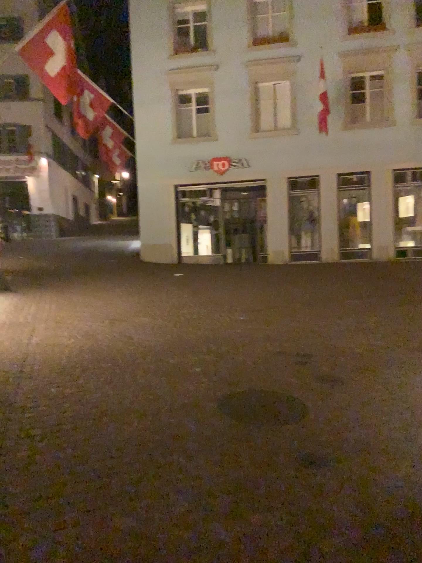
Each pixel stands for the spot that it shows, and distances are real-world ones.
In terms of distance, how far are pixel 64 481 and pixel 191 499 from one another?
29.7 inches

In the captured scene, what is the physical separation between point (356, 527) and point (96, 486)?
1393 mm

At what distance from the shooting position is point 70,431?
329 centimetres

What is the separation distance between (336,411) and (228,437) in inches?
37.1

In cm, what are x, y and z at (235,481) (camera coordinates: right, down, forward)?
(14, 118, 267)

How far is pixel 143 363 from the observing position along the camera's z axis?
4801mm

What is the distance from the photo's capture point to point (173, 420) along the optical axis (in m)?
3.48

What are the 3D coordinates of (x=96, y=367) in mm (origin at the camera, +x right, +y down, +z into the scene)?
(-1126, 913, 4652)

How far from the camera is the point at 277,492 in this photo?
2.56 meters

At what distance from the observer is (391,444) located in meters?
3.12

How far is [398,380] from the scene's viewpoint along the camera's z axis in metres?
4.22

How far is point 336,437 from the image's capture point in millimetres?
3205

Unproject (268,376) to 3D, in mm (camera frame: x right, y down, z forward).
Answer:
(545, 945, 4395)

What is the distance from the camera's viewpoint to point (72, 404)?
3.75 m

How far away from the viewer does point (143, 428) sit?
131 inches
